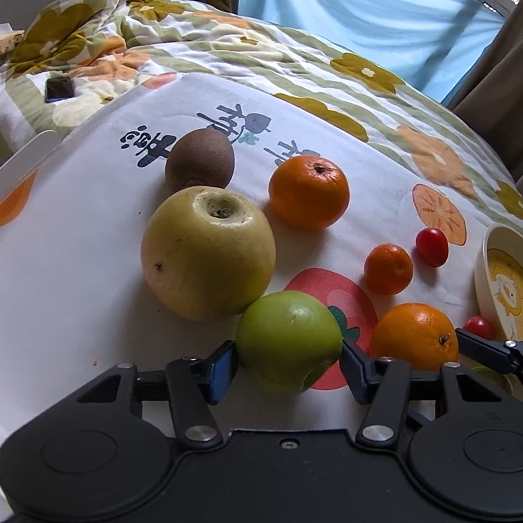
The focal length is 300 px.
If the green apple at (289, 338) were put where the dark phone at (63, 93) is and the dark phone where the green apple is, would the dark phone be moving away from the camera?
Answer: no
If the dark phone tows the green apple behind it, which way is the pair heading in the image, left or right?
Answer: left
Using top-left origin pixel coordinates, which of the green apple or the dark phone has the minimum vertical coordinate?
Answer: the dark phone
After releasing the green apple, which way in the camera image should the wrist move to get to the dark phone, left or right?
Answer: left
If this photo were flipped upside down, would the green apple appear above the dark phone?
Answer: yes
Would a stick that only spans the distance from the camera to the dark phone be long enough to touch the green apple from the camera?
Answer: yes
